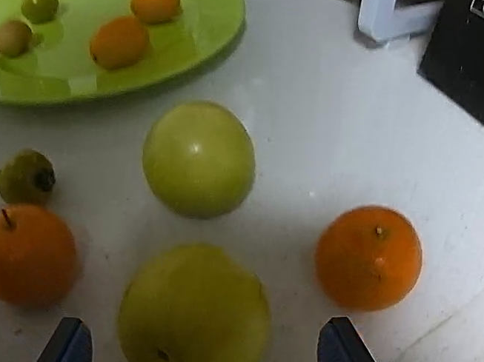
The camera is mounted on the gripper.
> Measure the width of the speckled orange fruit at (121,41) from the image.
About 0.036 metres
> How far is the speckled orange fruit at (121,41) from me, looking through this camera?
About 0.258 metres
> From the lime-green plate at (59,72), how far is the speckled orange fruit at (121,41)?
About 0.051 metres
